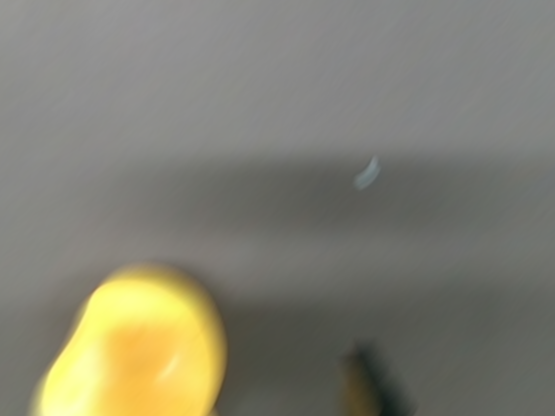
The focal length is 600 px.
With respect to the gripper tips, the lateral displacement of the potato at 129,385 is 2 centimeters left.
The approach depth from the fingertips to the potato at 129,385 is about 5 centimeters.
